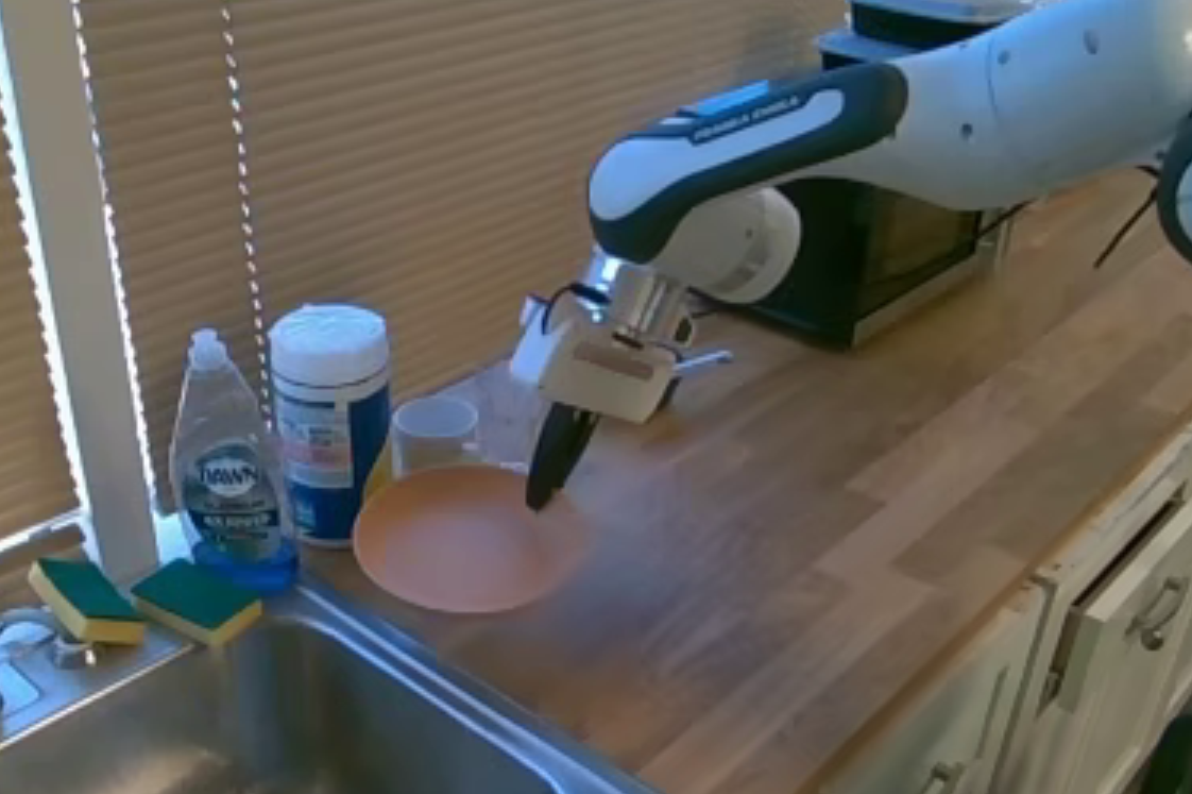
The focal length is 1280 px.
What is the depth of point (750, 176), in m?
0.855
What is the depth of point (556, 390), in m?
1.036
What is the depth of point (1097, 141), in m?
0.748
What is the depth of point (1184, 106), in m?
0.718
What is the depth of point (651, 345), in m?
1.101
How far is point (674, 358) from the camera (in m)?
1.137
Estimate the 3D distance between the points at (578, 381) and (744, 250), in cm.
17.8
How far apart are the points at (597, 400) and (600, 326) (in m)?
0.072
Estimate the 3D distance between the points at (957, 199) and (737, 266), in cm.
17.4
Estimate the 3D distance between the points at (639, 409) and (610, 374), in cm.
7.4
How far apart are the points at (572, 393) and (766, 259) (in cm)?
19.1
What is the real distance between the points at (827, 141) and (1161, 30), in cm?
19.0
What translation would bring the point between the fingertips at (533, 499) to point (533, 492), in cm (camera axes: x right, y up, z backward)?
-0.1, 0.6, 0.9
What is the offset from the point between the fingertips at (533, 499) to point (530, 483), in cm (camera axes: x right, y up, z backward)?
-0.3, 1.4, 0.7
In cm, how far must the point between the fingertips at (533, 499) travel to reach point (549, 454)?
4.7
